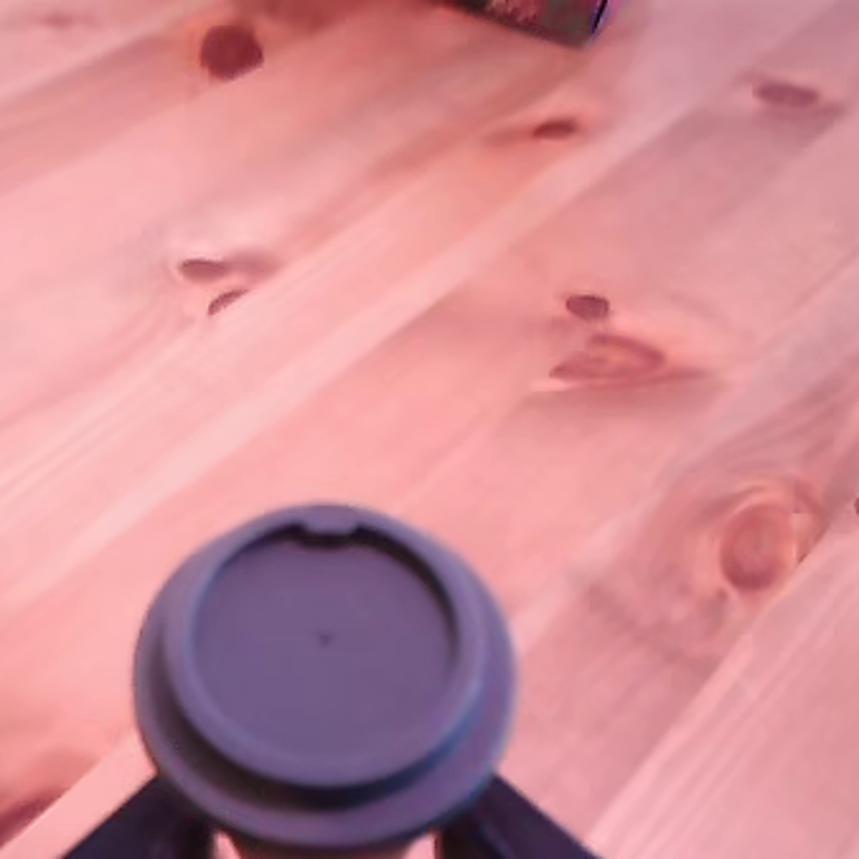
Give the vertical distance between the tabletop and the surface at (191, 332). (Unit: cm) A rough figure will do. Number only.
0
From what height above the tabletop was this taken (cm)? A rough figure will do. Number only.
24
